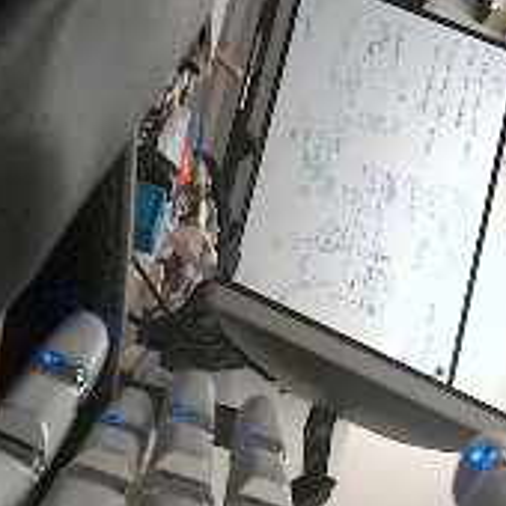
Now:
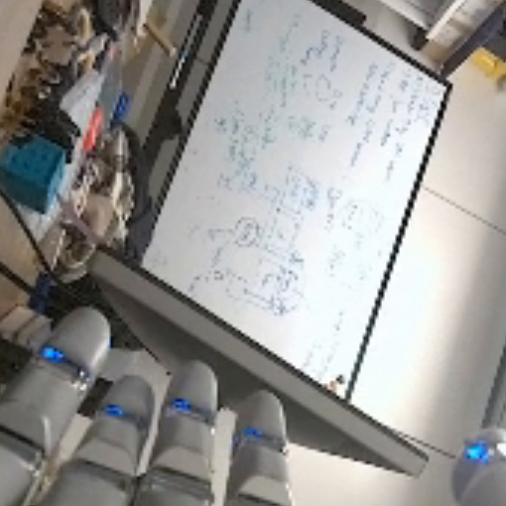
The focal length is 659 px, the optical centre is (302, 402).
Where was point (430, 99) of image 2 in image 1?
[501, 70]
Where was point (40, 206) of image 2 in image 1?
[147, 248]
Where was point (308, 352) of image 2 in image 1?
[403, 347]
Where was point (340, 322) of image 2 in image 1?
[433, 313]
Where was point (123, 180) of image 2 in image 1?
[207, 206]
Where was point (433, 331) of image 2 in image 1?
out of view
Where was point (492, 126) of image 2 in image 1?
out of view
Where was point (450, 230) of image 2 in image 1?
out of view
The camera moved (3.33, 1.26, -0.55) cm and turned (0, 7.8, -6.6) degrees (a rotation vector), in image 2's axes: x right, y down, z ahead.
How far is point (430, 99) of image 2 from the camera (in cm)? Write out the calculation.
In image 1: (501, 70)
Lens distortion: small, but non-square pixels can throw off triangulation
Depth ≈ 233.9 cm
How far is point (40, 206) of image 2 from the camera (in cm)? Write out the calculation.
In image 1: (147, 248)
Lens distortion: small, but non-square pixels can throw off triangulation
Depth ≈ 76.6 cm
